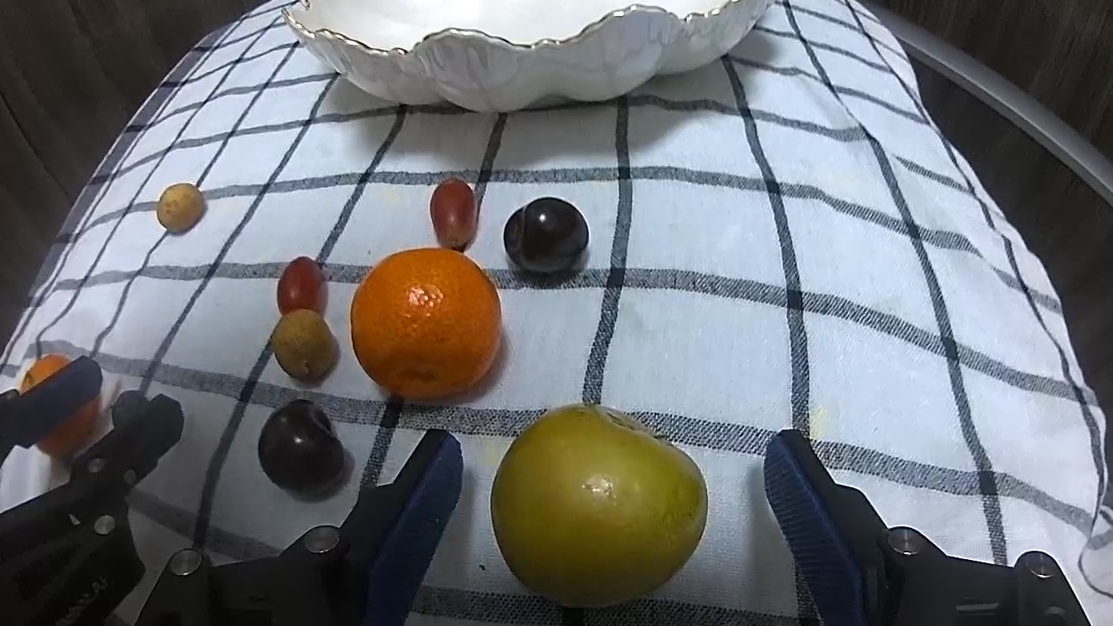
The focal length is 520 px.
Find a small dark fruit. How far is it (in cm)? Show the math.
Location: (547, 233)
Edges: (504, 236), (587, 236)
Apparent size = 587 - 504 = 83 px
True size ≈ 2.8 cm
Depth = focal length × true size / apparent size = 520 × 2.8 / 83 = 17.5 cm
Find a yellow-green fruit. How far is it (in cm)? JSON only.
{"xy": [598, 509], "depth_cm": 8.9}
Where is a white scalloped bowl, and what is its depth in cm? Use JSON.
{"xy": [510, 2], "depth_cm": 30.9}
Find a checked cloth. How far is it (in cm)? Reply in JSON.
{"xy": [798, 256], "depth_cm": 18.0}
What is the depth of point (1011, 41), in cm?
34.0
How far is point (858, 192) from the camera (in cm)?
19.7
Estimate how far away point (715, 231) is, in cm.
18.8
